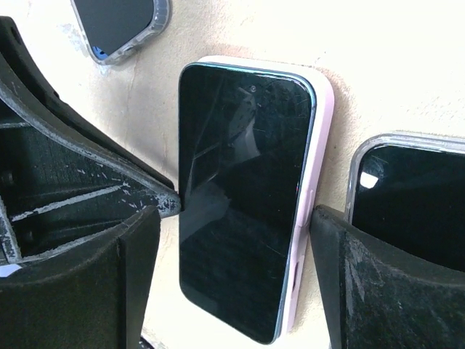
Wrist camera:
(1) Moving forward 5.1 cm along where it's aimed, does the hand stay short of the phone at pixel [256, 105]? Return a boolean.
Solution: false
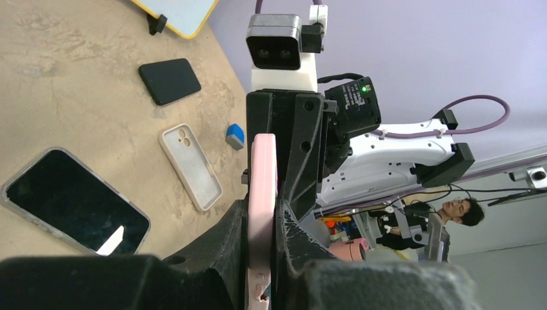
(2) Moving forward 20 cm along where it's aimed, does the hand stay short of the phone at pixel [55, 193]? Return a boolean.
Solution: false
